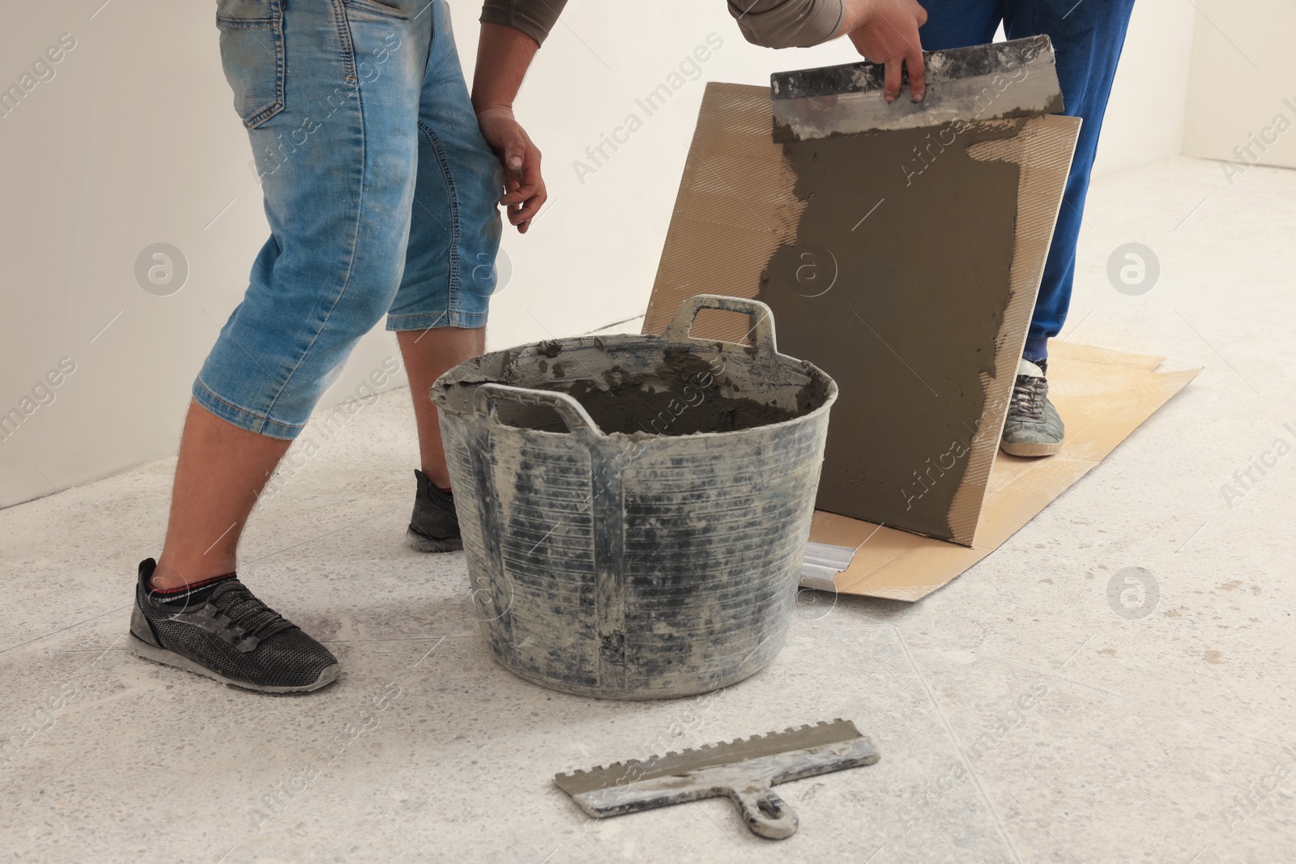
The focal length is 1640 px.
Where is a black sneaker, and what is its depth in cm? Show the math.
Position in the image: (226, 636)
Endpoints: (135, 605), (337, 675)
Span in the image = sqrt((337 - 135)^2 + (675 - 605)^2) = 214 px
True span ≈ 24.0 cm
Distance = focal length * true span / span in the image = 1640 * 24.0 / 214 = 183.9 cm
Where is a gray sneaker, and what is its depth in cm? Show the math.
Position in the image: (1032, 414)
Endpoints: (1029, 360), (1032, 455)
Span in the image = sqrt((1032 - 1029)^2 + (455 - 360)^2) = 95 px
True span ≈ 13.9 cm
Distance = focal length * true span / span in the image = 1640 * 13.9 / 95 = 240.0 cm
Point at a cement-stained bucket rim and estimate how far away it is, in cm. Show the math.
Position in the image: (611, 341)
Endpoints: (428, 395), (824, 372)
Span in the image = sqrt((824 - 428)^2 + (395 - 372)^2) = 397 px
True span ≈ 46.0 cm
Distance = focal length * true span / span in the image = 1640 * 46.0 / 397 = 190.0 cm
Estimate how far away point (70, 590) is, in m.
2.06
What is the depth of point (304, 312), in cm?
175.5
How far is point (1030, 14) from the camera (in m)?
2.27
